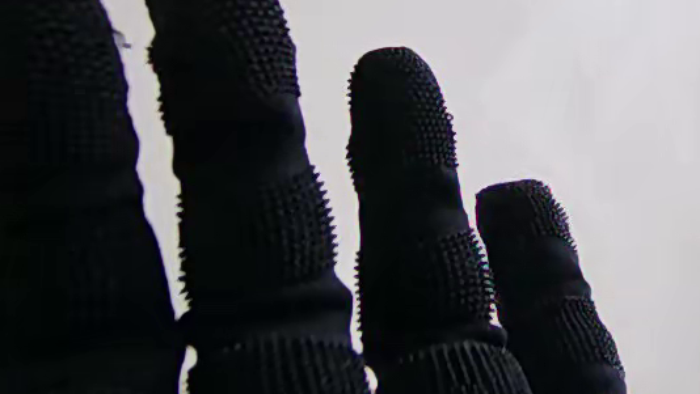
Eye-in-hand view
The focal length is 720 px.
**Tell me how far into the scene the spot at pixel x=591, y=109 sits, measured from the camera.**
Looks like 0.530 m.

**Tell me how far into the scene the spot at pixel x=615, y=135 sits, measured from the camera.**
Looks like 0.537 m.

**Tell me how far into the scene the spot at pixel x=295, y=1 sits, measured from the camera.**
Looks like 0.475 m.

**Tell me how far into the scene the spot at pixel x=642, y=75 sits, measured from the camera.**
Looks like 0.539 m.

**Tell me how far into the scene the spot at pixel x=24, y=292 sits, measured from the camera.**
Looks like 0.087 m.

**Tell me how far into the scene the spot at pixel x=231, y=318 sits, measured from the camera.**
Looks like 0.094 m.

